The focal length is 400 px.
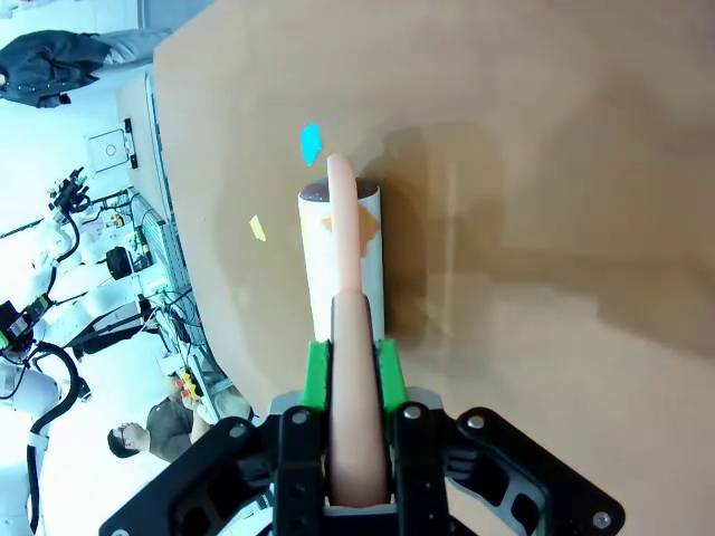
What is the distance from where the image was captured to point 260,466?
0.340 ft

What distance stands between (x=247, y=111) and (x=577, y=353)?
0.299 metres

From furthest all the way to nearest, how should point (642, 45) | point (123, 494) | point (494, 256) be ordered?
point (123, 494), point (494, 256), point (642, 45)

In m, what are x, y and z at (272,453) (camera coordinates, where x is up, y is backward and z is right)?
(-0.050, -0.105, -0.024)

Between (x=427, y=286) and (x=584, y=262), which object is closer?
(x=584, y=262)

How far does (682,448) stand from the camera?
0.383 ft

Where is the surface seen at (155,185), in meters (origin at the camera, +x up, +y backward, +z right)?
(0.365, -1.471, -0.815)

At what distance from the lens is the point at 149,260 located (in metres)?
2.006

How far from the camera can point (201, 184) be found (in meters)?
0.469

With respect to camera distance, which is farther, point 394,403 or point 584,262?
point 584,262

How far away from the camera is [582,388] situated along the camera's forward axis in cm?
15.4

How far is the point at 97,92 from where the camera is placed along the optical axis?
6.869 ft

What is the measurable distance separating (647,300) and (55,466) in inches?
140.84

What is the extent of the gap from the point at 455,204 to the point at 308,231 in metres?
0.069

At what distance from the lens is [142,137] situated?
1.479 meters

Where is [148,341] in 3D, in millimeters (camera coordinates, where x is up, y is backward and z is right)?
(-517, -2924, -1679)

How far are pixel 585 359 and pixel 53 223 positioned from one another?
1.811 metres

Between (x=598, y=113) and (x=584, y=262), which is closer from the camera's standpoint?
(x=598, y=113)

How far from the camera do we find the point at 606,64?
0.345ft

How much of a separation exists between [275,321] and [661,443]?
355 millimetres

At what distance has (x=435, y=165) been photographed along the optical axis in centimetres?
18.3

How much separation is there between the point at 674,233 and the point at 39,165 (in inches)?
119.48

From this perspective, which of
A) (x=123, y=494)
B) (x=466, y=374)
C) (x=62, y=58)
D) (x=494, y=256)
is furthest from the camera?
(x=123, y=494)
